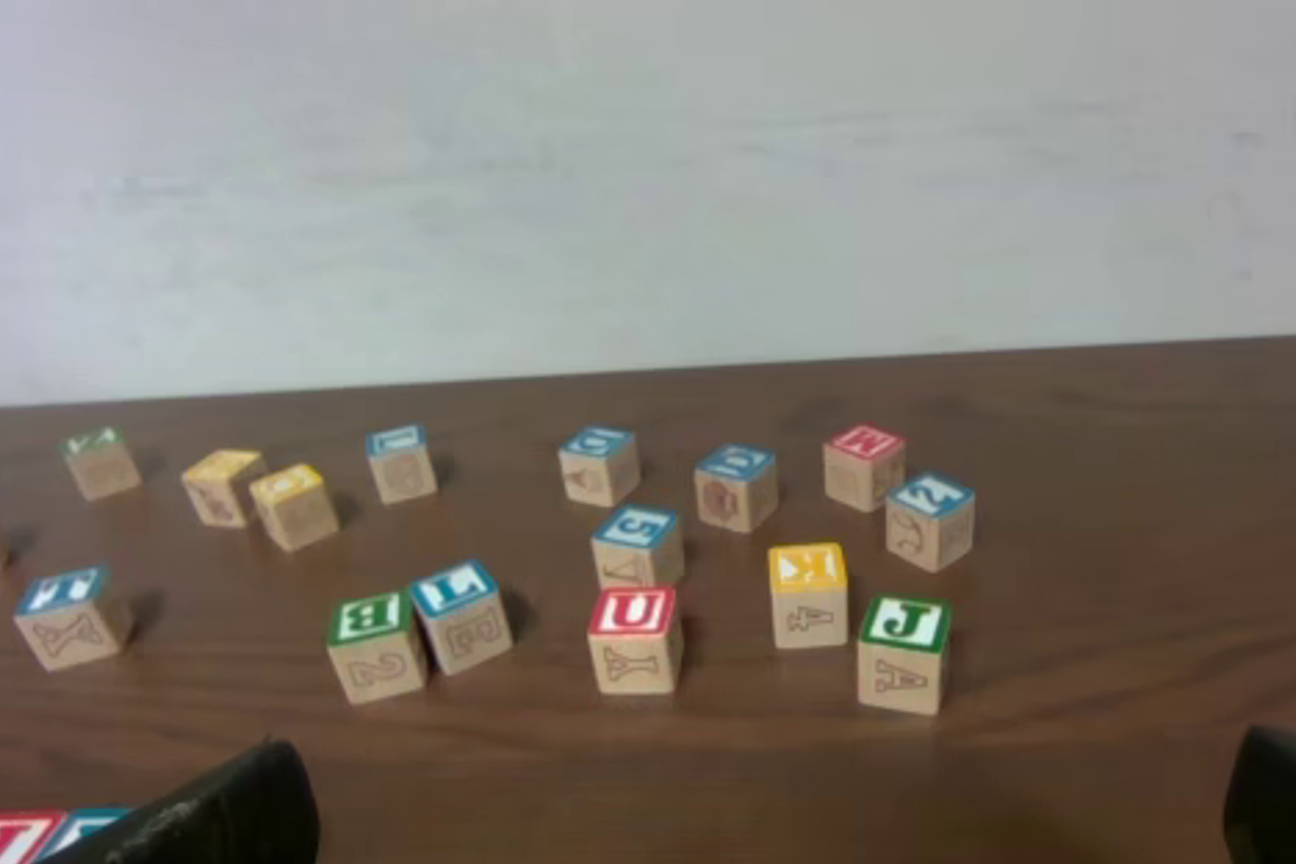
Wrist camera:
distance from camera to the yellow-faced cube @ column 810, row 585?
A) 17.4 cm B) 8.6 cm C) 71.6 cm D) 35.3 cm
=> D
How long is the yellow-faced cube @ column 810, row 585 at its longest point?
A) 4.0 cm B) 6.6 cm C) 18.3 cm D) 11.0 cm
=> A
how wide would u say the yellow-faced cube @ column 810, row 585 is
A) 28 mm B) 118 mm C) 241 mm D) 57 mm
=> A
